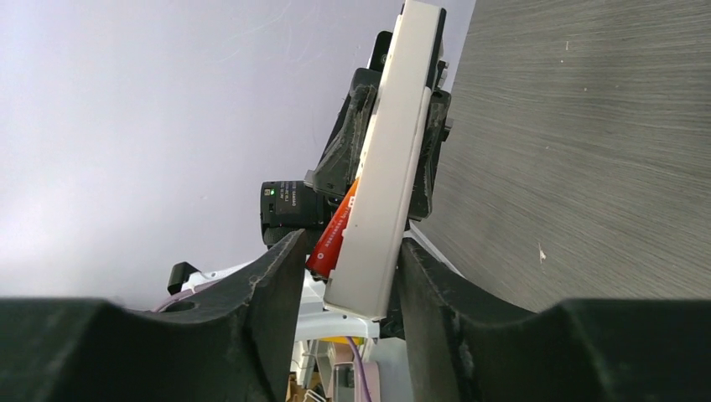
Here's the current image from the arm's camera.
<question>How far is the red-orange battery from the end effector fingertips?</question>
<answer>2.0 centimeters</answer>
